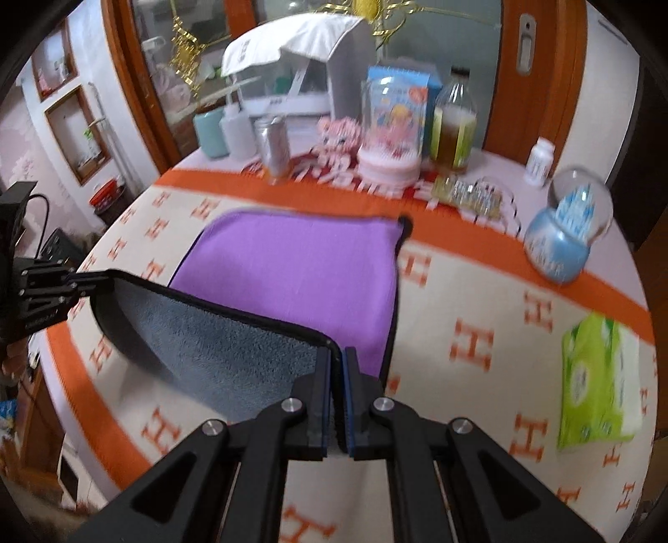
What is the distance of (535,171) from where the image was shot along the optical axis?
353 millimetres

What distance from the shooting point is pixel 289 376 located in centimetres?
12.6

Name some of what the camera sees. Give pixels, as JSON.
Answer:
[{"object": "green tissue pack", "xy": [597, 380]}, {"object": "snow globe", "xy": [564, 234]}]

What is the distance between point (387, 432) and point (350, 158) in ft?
1.452

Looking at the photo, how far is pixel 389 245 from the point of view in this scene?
288 millimetres

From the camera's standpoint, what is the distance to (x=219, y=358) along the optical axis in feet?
0.474

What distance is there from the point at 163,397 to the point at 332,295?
0.223 meters

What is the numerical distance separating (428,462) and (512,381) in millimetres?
220

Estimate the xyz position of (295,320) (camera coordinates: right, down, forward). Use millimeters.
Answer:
(-40, 33, 255)

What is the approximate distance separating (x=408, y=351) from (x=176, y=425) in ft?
0.823

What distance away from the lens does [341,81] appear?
38.7 centimetres

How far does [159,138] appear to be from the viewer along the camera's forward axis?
0.906 meters

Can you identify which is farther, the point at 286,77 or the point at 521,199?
the point at 286,77

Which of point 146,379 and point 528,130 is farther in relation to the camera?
point 528,130

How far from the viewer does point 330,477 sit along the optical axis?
0.566ft

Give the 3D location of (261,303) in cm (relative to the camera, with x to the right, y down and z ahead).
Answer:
(-8.0, 1.7, 27.0)

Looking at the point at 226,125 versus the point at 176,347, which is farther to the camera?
the point at 226,125

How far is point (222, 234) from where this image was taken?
337 millimetres
